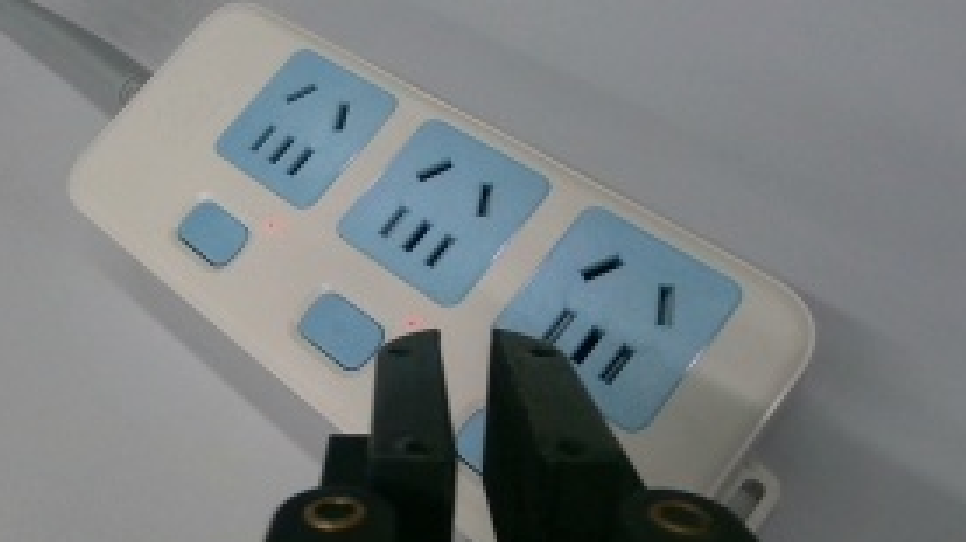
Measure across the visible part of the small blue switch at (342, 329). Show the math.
True size ~ 1.1 cm
Edge pixels: (323, 353), (359, 310)
Size in the image = sqrt((359 - 323)**2 + (353 - 310)**2) = 56 px
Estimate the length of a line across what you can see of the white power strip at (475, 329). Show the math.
True size ~ 17.3 cm
Edge pixels: (105, 133), (776, 490)
Size in the image = sqrt((776 - 105)**2 + (490 - 133)**2) = 760 px
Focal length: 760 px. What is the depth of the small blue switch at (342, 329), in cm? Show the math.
Depth = focal length * true size / size in the image = 760 * 1.1 / 56 = 14.9 cm
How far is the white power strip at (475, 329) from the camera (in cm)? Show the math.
Depth = focal length * true size / size in the image = 760 * 17.3 / 760 = 17.3 cm
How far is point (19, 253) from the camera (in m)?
0.225
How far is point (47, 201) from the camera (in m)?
0.230
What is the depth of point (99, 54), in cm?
24.7
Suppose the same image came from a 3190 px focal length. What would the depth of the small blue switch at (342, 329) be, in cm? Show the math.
Depth = focal length * true size / size in the image = 3190 * 1.1 / 56 = 62.7 cm
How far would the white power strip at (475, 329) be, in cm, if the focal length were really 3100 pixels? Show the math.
Depth = focal length * true size / size in the image = 3100 * 17.3 / 760 = 70.6 cm
